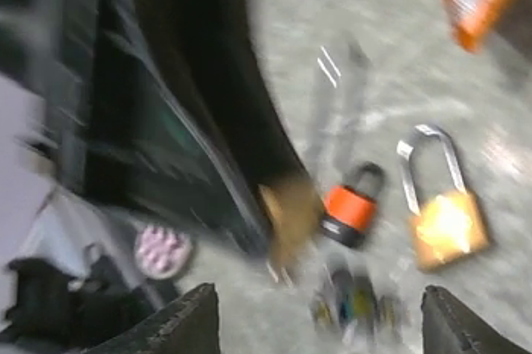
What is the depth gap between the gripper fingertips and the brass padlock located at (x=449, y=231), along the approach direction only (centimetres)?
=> Around 19.4 cm forward.
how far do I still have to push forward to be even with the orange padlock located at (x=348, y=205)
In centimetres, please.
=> The orange padlock located at (x=348, y=205) is 24.6 cm ahead.
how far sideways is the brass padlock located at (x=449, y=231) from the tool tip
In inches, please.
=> Roughly 3.2 in to the right.
